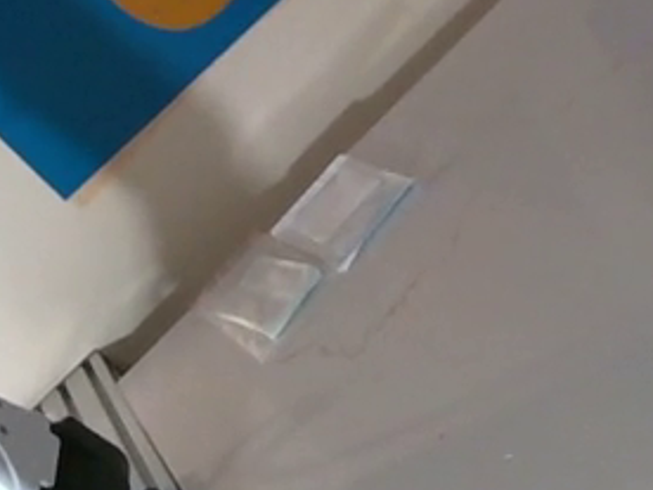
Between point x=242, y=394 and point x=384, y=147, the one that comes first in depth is point x=242, y=394.
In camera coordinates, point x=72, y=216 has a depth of 804 mm.
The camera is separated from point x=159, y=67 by 794 mm.
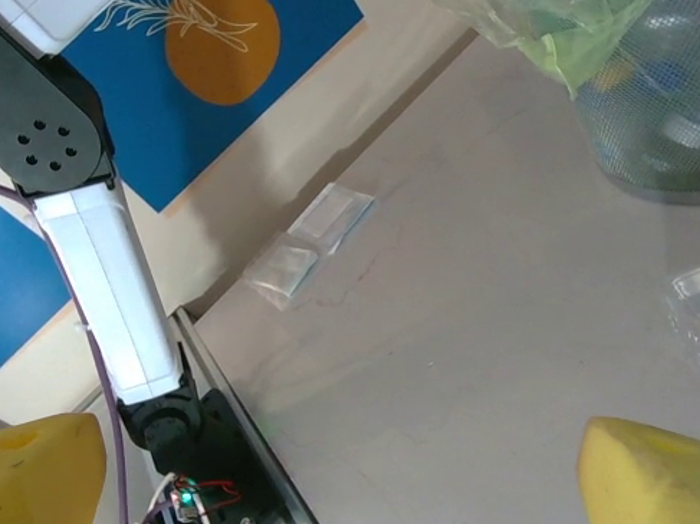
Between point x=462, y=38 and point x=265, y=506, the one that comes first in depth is point x=265, y=506.
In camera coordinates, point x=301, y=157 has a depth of 851 mm.
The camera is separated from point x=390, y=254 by 649 mm.
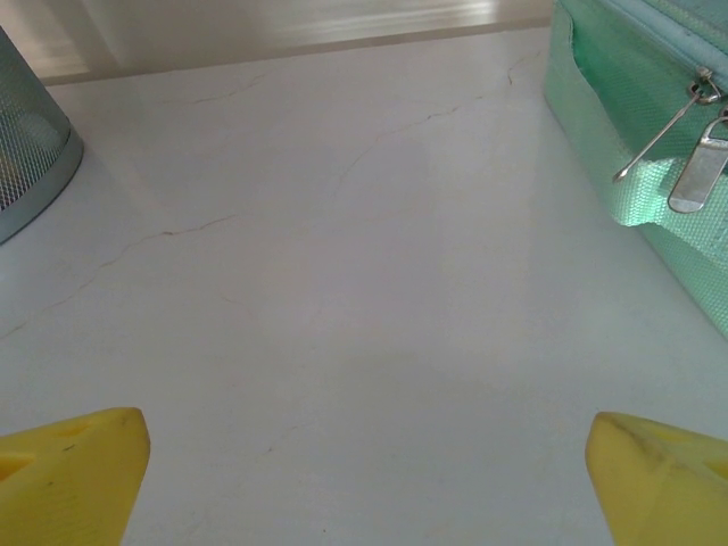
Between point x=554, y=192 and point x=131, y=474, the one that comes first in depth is point x=131, y=474.
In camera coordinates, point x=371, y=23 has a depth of 402 mm.
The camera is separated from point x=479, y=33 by 390 mm.
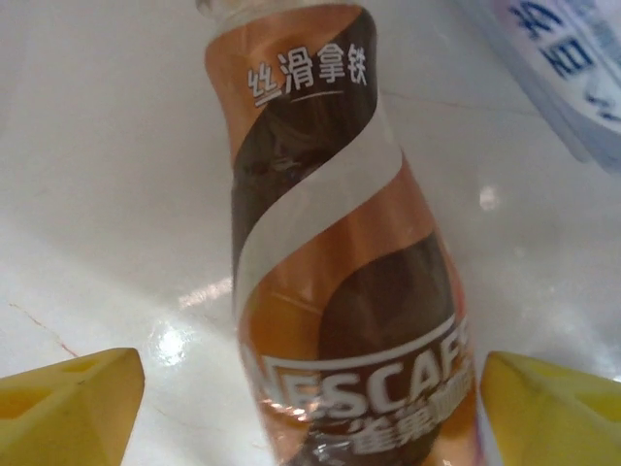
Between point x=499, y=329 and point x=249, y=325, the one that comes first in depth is point x=249, y=325.
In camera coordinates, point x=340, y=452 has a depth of 71 mm.
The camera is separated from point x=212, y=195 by 117 mm.
